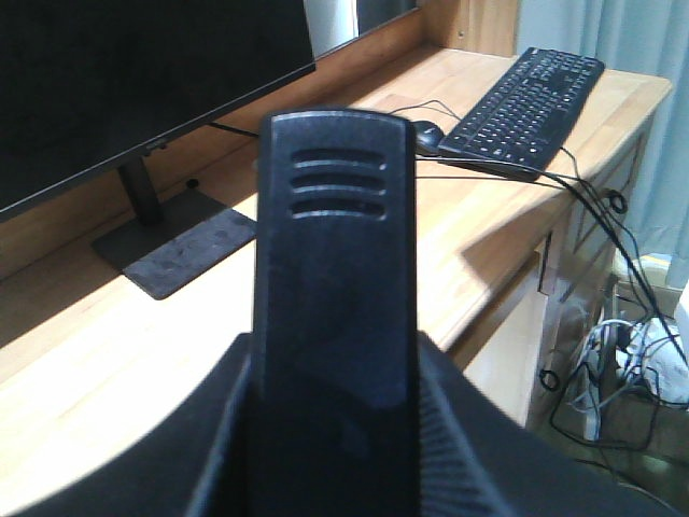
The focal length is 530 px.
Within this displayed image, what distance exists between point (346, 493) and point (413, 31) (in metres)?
1.289

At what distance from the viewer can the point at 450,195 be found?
787 mm

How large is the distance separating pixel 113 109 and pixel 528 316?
0.779 m

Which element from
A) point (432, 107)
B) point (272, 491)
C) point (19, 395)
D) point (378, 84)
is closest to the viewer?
point (272, 491)

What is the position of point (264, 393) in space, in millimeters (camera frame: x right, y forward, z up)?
(-13, 102, -30)

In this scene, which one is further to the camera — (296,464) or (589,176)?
(589,176)

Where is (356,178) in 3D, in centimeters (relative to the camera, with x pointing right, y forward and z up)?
(0.5, 11.3, 1.2)

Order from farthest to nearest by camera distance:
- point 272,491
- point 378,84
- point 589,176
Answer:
point 378,84 → point 589,176 → point 272,491

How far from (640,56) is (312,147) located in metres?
1.565

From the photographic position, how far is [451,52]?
1236mm

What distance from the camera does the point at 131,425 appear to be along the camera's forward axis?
53.3cm

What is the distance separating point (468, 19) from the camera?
1203 mm

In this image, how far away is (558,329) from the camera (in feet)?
3.539

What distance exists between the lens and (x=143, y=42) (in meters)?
0.598

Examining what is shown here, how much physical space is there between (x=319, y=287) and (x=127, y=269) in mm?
678

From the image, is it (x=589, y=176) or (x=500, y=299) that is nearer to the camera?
(x=500, y=299)

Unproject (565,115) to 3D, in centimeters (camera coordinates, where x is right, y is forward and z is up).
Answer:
(39.3, 90.1, 20.0)

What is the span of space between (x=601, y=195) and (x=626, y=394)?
26.90 inches

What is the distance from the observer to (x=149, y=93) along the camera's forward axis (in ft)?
2.032

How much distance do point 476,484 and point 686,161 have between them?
1693mm

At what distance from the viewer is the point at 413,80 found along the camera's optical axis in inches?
44.70

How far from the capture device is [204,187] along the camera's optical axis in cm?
88.4

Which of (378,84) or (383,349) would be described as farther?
(378,84)
